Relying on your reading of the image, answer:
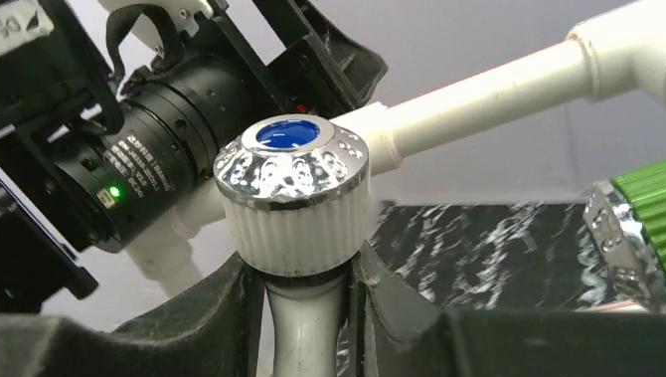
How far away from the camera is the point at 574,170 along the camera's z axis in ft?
2.245

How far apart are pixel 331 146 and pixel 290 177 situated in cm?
1.4

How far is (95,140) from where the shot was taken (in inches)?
7.21

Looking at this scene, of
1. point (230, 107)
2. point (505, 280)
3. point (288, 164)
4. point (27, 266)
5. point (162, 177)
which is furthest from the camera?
point (505, 280)

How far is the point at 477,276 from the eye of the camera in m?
0.639

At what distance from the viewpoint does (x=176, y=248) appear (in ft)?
0.822

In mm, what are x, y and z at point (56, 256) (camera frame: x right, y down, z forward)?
(-105, 26, 161)

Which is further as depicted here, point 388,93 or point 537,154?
point 388,93

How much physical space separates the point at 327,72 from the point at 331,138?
13.3 cm

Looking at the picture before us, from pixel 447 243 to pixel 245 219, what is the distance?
26.68 inches

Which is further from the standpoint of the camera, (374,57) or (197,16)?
(374,57)

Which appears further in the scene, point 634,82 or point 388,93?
point 388,93

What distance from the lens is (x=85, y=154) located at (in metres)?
0.178

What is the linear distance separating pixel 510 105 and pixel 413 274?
54.9 centimetres

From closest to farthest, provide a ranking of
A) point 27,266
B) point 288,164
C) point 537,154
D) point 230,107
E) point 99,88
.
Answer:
point 288,164 < point 27,266 < point 99,88 < point 230,107 < point 537,154

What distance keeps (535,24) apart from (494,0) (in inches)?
2.61

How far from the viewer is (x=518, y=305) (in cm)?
56.4

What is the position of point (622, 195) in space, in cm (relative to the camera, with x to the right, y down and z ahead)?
(7.3, 0.2, 10.8)

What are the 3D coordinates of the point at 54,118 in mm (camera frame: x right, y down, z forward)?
(-112, -28, 171)

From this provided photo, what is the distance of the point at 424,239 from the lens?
77.3 centimetres

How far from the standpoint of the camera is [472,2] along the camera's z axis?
0.632m

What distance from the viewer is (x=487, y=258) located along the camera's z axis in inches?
26.14

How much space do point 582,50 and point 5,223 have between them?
0.758 feet
